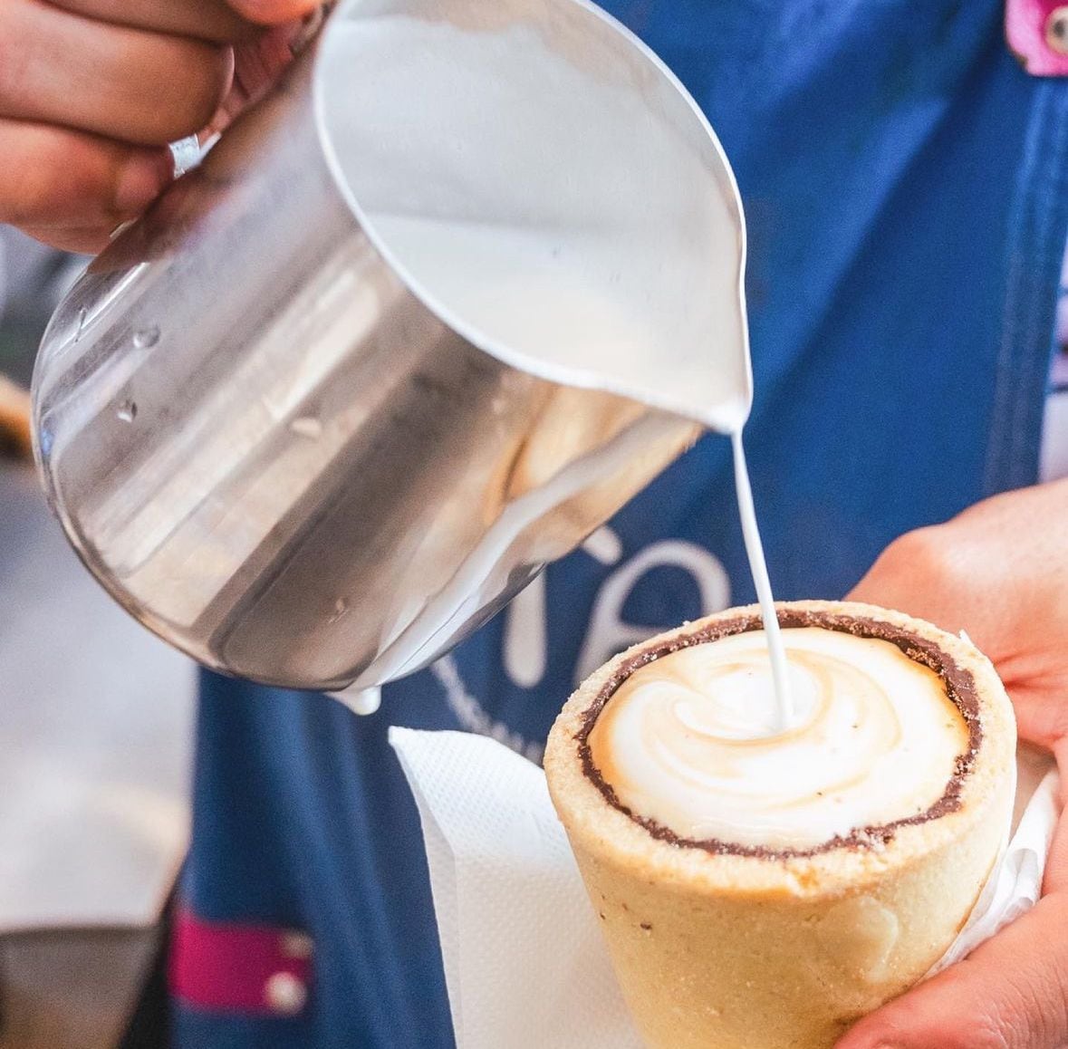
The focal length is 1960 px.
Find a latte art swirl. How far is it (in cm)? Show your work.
Location: (765, 771)
Endpoints: (590, 745), (965, 733)
Span in the image = √((965 - 590)² + (745 - 733)²) = 375 px
True span ≈ 4.9 cm
Depth = focal length × true span / span in the image = 1960 × 4.9 / 375 = 25.6 cm
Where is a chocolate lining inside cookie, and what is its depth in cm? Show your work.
Location: (825, 620)
Endpoints: (576, 739), (976, 710)
Span in the image = √((976 - 576)² + (739 - 710)²) = 401 px
True span ≈ 5.5 cm
Depth = focal length × true span / span in the image = 1960 × 5.5 / 401 = 26.9 cm
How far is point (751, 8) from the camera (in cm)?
32.7
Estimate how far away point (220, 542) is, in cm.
22.6
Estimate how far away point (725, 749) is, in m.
0.256
